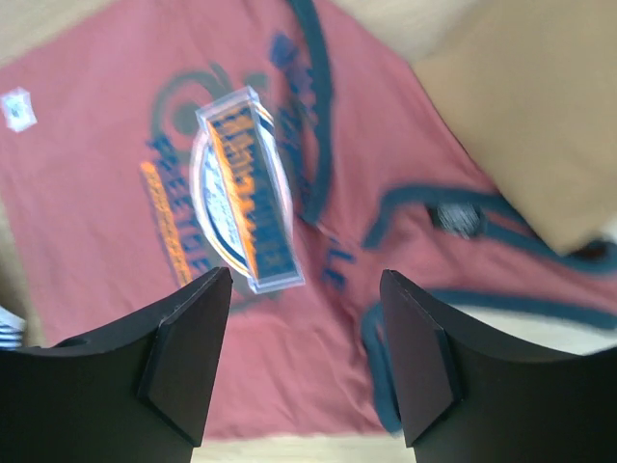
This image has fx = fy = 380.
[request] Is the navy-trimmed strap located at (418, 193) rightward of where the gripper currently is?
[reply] Yes.
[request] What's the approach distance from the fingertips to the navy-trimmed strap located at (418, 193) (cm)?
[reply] Approx. 13.9 cm.
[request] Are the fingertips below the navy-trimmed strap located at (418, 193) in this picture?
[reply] Yes.
